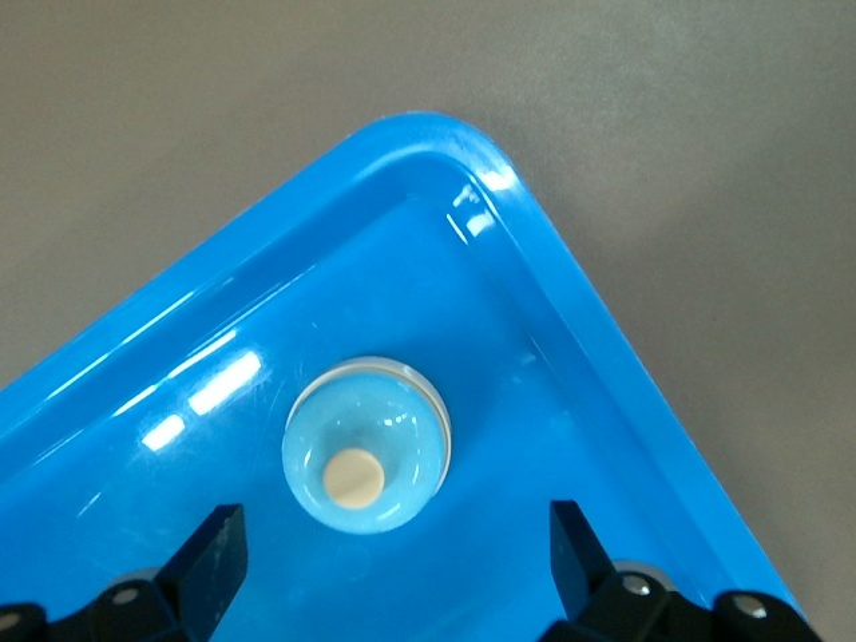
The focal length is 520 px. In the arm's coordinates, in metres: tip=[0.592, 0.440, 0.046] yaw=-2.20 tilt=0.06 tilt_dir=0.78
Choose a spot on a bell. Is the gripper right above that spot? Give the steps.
Bell: pixel (365, 452)
Going straight down, the gripper lands at: (399, 499)
Offset right in the picture ≈ -0.009 m
Offset up in the picture ≈ 0.018 m
Picture right, in the arm's axes = (cos(yaw), sin(yaw)) = (cos(-2.20), sin(-2.20)) = (-0.589, -0.808)
Picture up, in the arm's axes = (-sin(yaw), cos(yaw)) = (0.808, -0.589)
Move = offset right * picture right + offset up * picture up = -0.009 * (-0.589, -0.808) + 0.018 * (0.808, -0.589) = (0.020, -0.003) m
New position = tip + move = (0.592, 0.440) + (0.020, -0.003) = (0.612, 0.437) m
Distance to move = sqrt(0.020^2 + (-0.003)^2) = 0.02022 m
Lined up (within 0.02 m)? 0.02022 >= 0.02, so no
